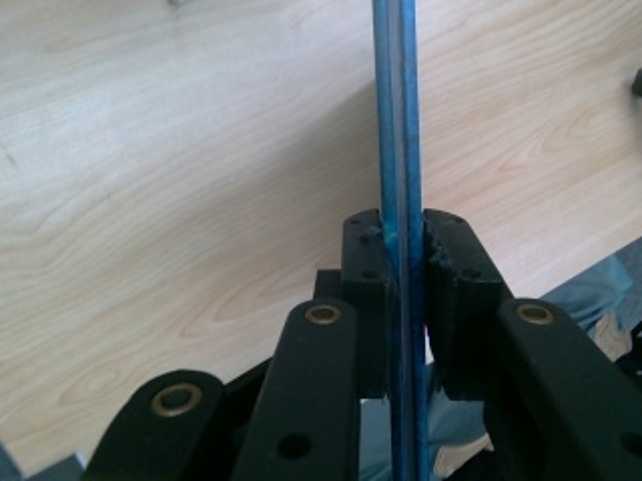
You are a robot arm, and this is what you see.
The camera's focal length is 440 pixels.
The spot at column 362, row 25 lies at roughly 35 centimeters from the camera.
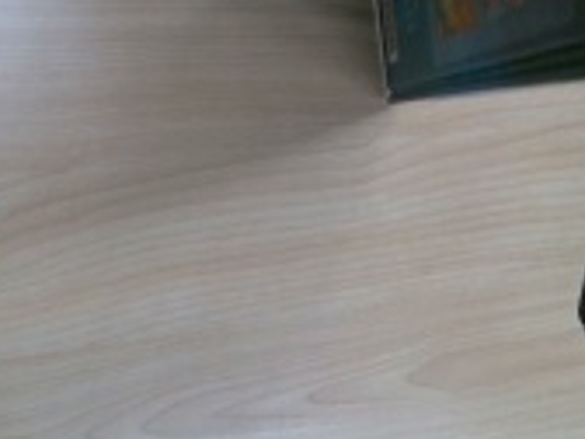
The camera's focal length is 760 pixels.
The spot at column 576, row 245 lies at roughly 48 centimeters from the camera.
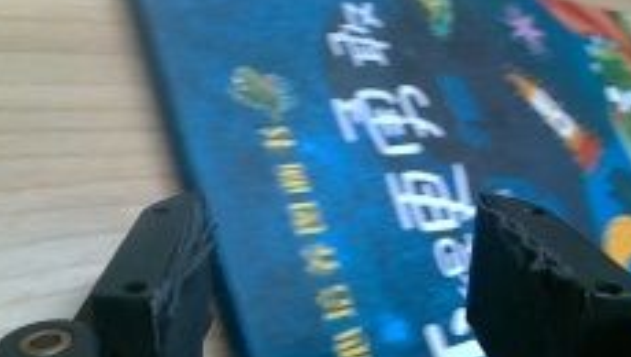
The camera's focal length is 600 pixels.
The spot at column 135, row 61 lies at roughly 13 centimeters from the camera.
